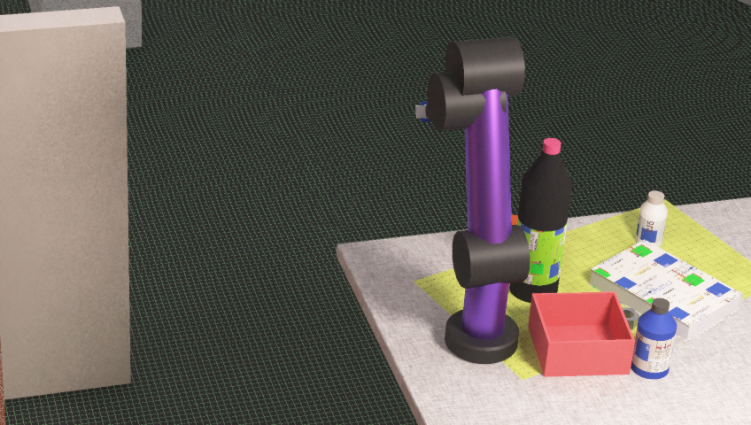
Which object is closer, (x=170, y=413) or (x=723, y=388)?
(x=723, y=388)

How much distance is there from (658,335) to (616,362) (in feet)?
0.30

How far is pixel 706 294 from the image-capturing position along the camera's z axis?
3327 mm

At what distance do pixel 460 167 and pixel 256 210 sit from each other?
62.1cm

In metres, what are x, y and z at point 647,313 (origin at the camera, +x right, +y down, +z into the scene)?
(0.461, 0.171, 3.128)

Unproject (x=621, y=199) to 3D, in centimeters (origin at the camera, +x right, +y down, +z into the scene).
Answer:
(67.5, -3.5, 508.3)

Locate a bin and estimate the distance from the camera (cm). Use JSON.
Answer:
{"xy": [580, 334], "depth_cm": 325.6}

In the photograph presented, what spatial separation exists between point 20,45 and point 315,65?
78.22 inches

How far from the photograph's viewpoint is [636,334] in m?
3.15

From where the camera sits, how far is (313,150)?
205.13 inches

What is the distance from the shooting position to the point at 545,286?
10.878ft

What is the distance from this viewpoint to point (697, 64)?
5794 mm

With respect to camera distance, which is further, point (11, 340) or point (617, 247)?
point (11, 340)

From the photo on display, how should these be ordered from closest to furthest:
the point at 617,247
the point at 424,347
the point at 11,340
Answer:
the point at 424,347 → the point at 617,247 → the point at 11,340

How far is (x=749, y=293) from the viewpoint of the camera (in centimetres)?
340.0

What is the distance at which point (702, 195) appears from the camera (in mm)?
5128

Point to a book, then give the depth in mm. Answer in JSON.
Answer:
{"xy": [670, 282], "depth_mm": 3354}

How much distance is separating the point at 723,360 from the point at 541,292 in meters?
0.34

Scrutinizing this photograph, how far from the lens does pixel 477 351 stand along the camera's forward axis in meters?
3.15
